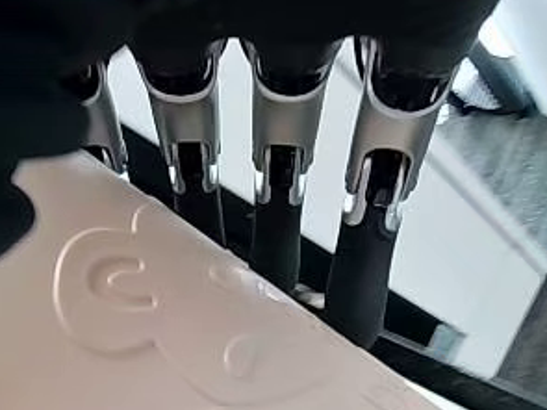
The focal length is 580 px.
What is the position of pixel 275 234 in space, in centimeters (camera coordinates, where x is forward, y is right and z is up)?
(16.9, 0.1, -0.9)

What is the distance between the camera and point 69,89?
68 mm

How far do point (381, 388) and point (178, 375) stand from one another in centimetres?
3.6

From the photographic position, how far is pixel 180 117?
5.17 inches

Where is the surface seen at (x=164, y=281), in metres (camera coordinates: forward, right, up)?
(0.090, -0.017, -0.012)

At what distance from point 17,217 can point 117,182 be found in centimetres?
3.8

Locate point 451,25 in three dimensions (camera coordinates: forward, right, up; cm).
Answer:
(8.3, 2.3, 2.3)

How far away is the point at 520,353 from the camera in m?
0.641

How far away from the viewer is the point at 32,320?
0.254 ft

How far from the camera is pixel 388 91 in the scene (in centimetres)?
11.0

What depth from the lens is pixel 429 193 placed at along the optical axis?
45.3 centimetres

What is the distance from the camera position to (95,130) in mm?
100

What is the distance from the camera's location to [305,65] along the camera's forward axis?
120 mm

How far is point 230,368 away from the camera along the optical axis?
0.283 feet
